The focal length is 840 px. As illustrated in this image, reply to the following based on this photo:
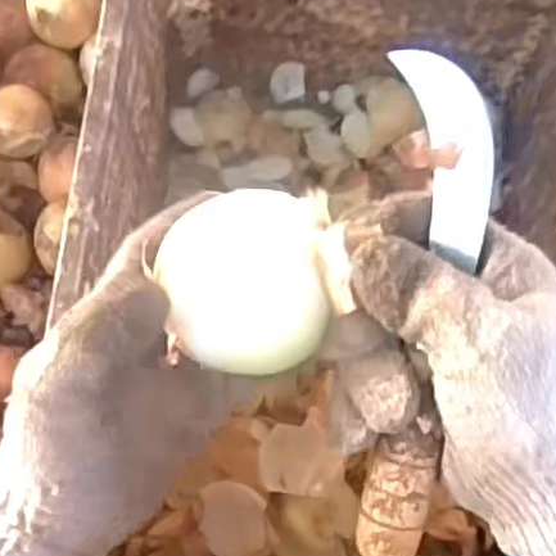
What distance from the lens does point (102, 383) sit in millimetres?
277

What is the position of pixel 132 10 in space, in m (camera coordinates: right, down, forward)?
(-0.098, -0.176, 0.574)

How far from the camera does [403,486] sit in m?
0.294

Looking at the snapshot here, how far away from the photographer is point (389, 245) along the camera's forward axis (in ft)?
0.877

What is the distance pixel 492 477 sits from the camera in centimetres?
27.5

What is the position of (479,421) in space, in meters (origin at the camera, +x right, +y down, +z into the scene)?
(0.063, 0.046, 0.262)

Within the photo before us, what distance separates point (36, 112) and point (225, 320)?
0.478 meters

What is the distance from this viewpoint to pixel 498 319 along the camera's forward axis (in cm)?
25.9

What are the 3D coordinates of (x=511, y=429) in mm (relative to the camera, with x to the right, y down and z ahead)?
(72, 47, 260)

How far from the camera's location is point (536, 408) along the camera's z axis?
0.258 meters

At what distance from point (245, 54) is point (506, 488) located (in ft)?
2.092

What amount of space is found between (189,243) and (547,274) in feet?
0.400

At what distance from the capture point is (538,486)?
0.879 feet

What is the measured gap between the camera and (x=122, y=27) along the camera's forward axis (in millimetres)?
560

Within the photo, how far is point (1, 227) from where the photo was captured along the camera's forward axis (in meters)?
0.700
